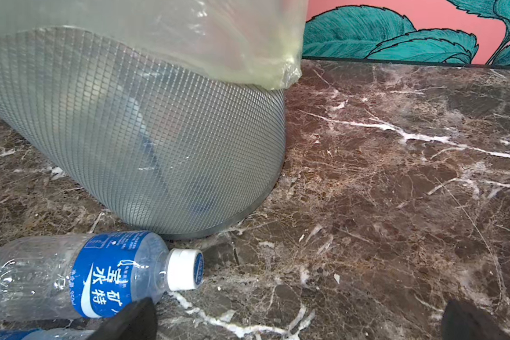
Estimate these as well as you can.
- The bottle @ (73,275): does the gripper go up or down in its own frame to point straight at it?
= down
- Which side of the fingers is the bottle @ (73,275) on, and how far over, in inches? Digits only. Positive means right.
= -6.6
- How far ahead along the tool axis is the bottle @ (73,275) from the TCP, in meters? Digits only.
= 0.101
